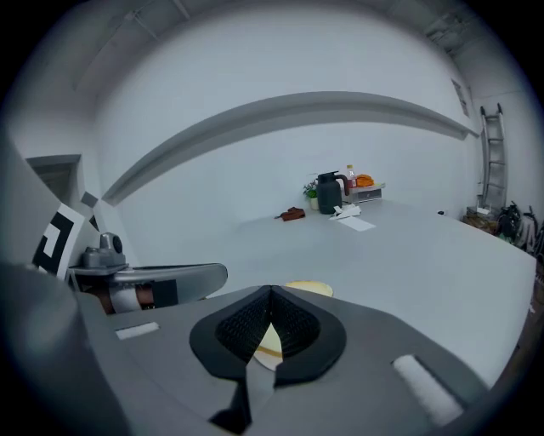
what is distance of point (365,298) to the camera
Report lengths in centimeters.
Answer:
~17 cm
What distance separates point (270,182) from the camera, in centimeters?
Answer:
~81 cm
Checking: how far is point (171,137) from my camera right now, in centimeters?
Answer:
~63 cm
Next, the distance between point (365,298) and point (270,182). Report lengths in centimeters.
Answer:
~76 cm
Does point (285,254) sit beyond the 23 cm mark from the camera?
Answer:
Yes
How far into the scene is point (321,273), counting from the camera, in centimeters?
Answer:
~27 cm
